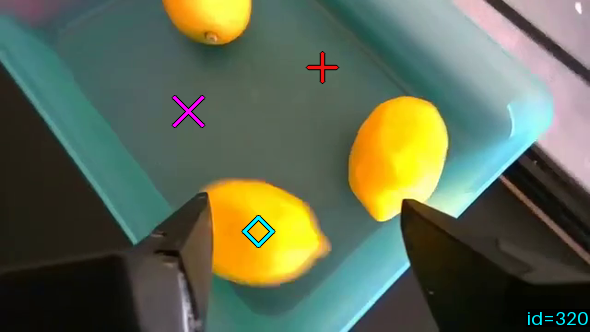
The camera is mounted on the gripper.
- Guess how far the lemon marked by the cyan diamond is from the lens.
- Around 148 millimetres.
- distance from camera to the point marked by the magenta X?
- Around 212 millimetres.
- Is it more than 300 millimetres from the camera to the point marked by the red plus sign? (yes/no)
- No.
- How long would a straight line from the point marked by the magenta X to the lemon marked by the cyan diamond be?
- Around 112 millimetres.
